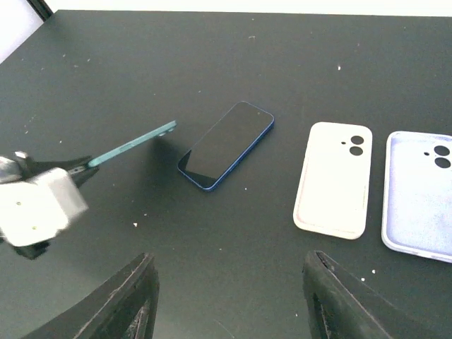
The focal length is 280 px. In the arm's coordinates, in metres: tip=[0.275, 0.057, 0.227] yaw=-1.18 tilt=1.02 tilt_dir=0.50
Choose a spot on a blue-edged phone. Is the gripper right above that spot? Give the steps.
Blue-edged phone: at (233, 137)
Going straight down, the gripper lands at: (269, 317)
Gap right in the picture ≈ -0.034 m
Gap up in the picture ≈ 0.228 m
Picture right, in the arm's axes = (cos(yaw), sin(yaw)) = (cos(-1.18), sin(-1.18)) = (0.381, -0.925)
Picture up, in the arm's axes = (-sin(yaw), cos(yaw)) = (0.925, 0.381)
Move = gap right × picture right + gap up × picture up = -0.034 × (0.381, -0.925) + 0.228 × (0.925, 0.381) = (0.198, 0.118) m
New position = tip + move = (0.275, 0.057) + (0.198, 0.118) = (0.473, 0.175) m
Distance to move = √(0.198² + 0.118²) = 0.230 m
Lined up (within 0.02 m)? 0.230 ≥ 0.02, so no
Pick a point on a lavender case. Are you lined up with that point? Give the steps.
Lavender case: at (417, 229)
Going straight down, the gripper lands at: (269, 317)
Gap right in the picture ≈ 0.159 m
Gap up in the picture ≈ 0.079 m
Picture right, in the arm's axes = (cos(yaw), sin(yaw)) = (cos(-1.18), sin(-1.18)) = (0.381, -0.925)
Picture up, in the arm's axes = (-sin(yaw), cos(yaw)) = (0.925, 0.381)
Move = gap right × picture right + gap up × picture up = 0.159 × (0.381, -0.925) + 0.079 × (0.925, 0.381) = (0.134, -0.117) m
New position = tip + move = (0.275, 0.057) + (0.134, -0.117) = (0.409, -0.060) m
Distance to move = √(0.134² + (-0.117)²) = 0.178 m
Lined up (within 0.02 m)? 0.178 ≥ 0.02, so no
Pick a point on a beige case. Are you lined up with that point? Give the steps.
Beige case: at (333, 188)
Going straight down, the gripper lands at: (269, 317)
Gap right in the picture ≈ 0.087 m
Gap up in the picture ≈ 0.135 m
Picture right, in the arm's axes = (cos(yaw), sin(yaw)) = (cos(-1.18), sin(-1.18)) = (0.381, -0.925)
Picture up, in the arm's axes = (-sin(yaw), cos(yaw)) = (0.925, 0.381)
Move = gap right × picture right + gap up × picture up = 0.087 × (0.381, -0.925) + 0.135 × (0.925, 0.381) = (0.158, -0.029) m
New position = tip + move = (0.275, 0.057) + (0.158, -0.029) = (0.433, 0.028) m
Distance to move = √(0.158² + (-0.029)²) = 0.161 m
Lined up (within 0.02 m)? 0.161 ≥ 0.02, so no
